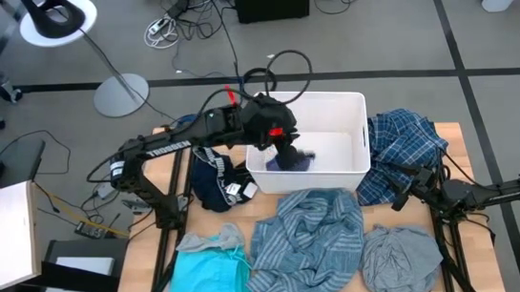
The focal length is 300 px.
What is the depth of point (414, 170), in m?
0.906
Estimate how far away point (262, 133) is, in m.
0.708
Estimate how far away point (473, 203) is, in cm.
84.7
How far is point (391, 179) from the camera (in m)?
0.904
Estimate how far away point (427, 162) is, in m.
0.898
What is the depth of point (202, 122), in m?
0.636
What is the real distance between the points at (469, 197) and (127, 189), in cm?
88.7
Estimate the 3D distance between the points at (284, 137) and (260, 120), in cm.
12.7
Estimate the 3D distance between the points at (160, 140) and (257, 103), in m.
0.218
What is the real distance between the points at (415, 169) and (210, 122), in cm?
59.8
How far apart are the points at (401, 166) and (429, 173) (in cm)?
10.7
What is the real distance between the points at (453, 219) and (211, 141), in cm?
73.6
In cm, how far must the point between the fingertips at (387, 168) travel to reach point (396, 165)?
2.8
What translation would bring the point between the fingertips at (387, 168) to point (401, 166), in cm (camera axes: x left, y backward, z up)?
-3.8, 1.0, 0.6
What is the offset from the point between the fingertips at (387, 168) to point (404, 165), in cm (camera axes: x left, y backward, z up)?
-4.6, 1.2, 0.9
